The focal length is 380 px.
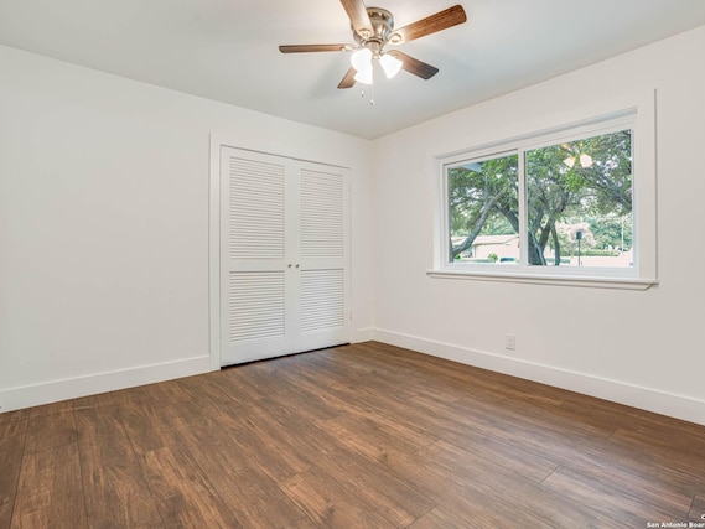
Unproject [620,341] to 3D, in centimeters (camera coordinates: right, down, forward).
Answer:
(183, 53, 255)

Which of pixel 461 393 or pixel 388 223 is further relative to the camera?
pixel 388 223

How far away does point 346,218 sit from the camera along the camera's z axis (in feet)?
14.0

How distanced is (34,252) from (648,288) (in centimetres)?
410

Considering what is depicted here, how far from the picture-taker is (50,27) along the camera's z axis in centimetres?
228

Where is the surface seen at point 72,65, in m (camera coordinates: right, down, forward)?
(-2.00, -1.42, 2.70)

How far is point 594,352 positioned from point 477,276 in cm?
108

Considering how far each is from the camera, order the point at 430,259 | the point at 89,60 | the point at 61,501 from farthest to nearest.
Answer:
1. the point at 430,259
2. the point at 89,60
3. the point at 61,501

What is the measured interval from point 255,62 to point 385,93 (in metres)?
1.07

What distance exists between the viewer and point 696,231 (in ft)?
7.35

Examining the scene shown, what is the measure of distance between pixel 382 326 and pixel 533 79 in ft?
9.30

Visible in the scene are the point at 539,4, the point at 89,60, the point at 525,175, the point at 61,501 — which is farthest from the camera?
the point at 525,175

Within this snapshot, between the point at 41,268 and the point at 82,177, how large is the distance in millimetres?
690

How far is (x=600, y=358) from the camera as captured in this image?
8.67 feet

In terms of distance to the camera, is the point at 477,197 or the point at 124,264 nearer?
the point at 124,264

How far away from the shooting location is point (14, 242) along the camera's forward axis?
2505mm

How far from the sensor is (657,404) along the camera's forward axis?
2378mm

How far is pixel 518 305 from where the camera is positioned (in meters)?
3.11

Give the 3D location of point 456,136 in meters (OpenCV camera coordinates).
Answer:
(0.99, -1.22, 3.56)

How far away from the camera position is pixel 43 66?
8.56ft

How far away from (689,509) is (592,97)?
2.50 m

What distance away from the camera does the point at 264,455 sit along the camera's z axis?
192cm

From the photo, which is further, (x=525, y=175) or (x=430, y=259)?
(x=430, y=259)
